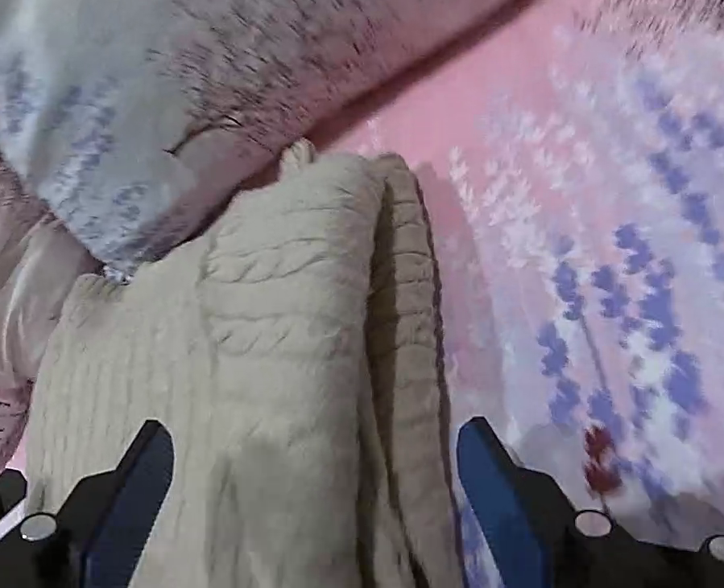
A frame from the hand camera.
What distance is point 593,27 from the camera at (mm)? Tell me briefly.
Roughly 165 mm.
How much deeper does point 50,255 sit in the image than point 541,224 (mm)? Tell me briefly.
Estimated 181 mm.
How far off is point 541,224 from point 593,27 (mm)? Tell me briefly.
Around 95 mm, point to point.
